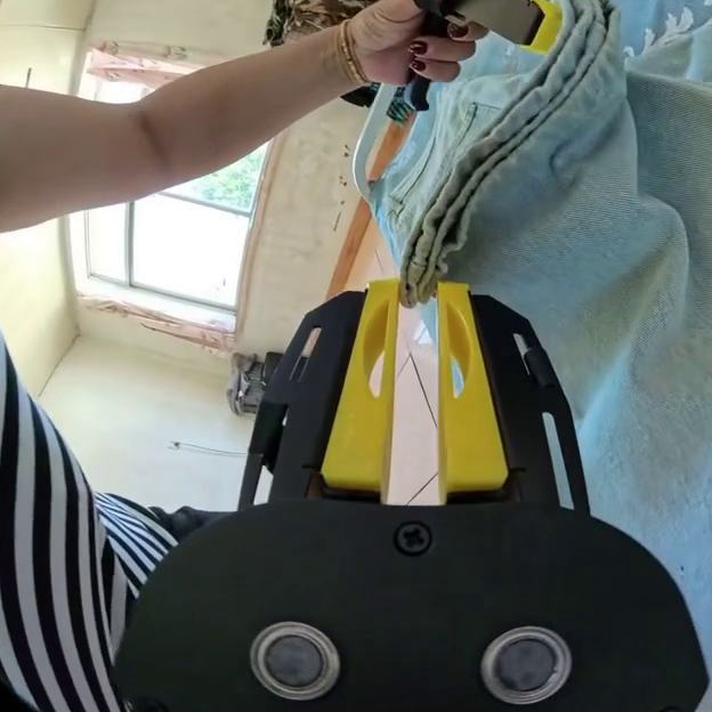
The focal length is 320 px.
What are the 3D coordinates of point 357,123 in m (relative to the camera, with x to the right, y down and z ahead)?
(-0.039, -1.360, 1.571)

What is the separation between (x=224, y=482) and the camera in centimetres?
229.7

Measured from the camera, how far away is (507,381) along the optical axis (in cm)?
7.6

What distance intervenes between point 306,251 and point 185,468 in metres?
1.858

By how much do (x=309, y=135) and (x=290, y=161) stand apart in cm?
20.8

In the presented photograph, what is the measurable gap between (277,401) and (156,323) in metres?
2.893

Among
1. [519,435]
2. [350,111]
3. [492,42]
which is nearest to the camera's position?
[519,435]

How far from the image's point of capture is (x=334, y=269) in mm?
2299

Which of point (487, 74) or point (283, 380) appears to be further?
point (487, 74)

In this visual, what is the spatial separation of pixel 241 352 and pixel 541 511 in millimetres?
2945

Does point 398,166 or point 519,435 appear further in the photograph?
point 398,166

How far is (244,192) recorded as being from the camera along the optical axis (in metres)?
1.996

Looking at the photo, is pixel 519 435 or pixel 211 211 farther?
pixel 211 211

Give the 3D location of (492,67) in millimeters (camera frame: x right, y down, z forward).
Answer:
(129, -289, 214)

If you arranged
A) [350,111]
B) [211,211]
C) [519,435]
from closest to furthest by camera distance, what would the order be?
[519,435]
[350,111]
[211,211]

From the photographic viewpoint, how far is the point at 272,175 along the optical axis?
1.791 metres

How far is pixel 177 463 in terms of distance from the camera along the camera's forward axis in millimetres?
2232

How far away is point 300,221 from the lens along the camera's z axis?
2.030 metres

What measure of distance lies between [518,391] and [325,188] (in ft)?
6.914

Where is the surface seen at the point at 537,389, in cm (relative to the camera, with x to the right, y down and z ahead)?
(4.6, 1.0, 7.3)

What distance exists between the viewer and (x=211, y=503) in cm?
215.1

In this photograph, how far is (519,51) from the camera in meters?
0.173

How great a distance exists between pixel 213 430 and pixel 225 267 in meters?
1.311
